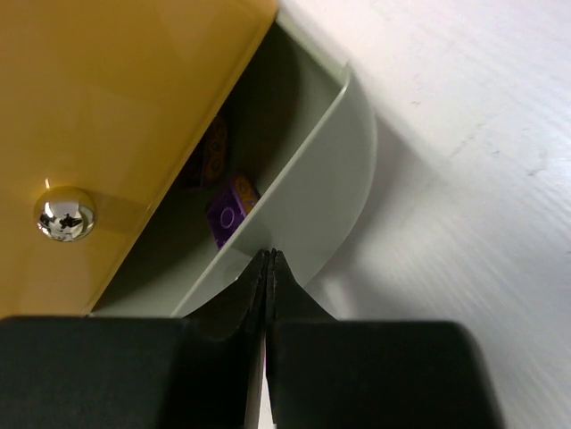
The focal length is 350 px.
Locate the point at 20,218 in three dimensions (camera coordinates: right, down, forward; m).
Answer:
(-0.111, -0.001, 0.145)

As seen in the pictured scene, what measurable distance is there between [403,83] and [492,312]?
0.408ft

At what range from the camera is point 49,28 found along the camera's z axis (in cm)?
9.9

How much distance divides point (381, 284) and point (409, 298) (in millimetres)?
17

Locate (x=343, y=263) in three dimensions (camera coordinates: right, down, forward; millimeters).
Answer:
(34, 26, 208)

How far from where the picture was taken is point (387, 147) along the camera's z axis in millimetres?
194

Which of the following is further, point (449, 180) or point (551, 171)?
point (449, 180)

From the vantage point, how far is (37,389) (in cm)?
3.0

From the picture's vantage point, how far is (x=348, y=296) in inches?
8.00

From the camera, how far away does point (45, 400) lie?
0.096 feet

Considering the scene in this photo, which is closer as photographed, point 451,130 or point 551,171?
point 551,171

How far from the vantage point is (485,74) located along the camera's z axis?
0.162 metres

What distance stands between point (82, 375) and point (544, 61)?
7.50 inches

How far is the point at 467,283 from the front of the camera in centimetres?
15.9

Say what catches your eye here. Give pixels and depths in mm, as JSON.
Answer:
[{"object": "purple lego", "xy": [230, 211], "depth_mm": 221}, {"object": "drawer wall", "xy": [320, 171], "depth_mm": 144}, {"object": "brass knob", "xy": [64, 214], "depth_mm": 139}]

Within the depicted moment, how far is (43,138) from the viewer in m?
0.122

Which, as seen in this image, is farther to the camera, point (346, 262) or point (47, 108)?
point (346, 262)

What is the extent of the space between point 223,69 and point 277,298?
0.088m
